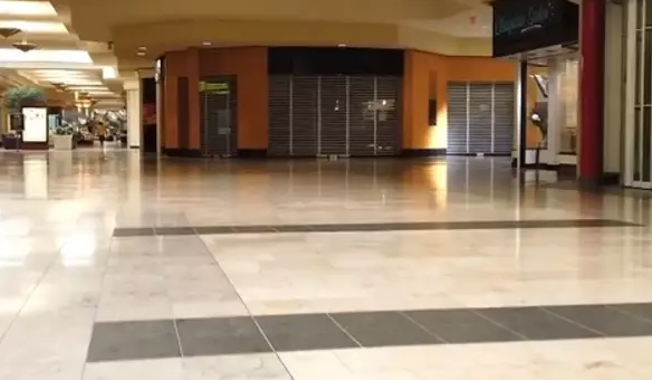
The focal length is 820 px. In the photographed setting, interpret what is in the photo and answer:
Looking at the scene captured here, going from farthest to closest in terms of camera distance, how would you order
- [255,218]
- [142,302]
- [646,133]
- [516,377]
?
[646,133] > [255,218] > [142,302] > [516,377]

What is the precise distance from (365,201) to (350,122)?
20.4 m

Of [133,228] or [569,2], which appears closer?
[133,228]

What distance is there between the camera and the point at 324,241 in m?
7.44

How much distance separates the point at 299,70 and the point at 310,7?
628 centimetres

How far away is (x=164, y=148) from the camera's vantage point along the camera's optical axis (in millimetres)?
35433

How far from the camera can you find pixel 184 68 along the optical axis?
32.0 meters

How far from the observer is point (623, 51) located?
48.7ft

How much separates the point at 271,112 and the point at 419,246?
969 inches

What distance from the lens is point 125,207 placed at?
1069 cm

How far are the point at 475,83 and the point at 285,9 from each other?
1194cm

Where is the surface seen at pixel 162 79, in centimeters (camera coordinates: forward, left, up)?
(3473, 696, 468)

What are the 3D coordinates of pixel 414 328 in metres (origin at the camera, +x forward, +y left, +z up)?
(4.21, -0.45, -0.70)

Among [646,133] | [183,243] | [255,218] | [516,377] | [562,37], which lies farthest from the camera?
[562,37]

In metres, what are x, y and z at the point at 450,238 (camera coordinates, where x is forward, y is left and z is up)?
(7.70, -1.15, -0.45)

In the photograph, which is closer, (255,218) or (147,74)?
(255,218)

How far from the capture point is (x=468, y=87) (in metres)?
34.1

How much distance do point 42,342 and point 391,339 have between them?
5.40 feet

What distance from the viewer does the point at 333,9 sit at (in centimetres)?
2536

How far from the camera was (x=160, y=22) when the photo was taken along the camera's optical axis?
88.4 ft

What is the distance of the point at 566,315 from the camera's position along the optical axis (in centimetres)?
450

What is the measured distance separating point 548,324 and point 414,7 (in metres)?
23.3

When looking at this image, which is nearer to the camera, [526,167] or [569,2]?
[569,2]
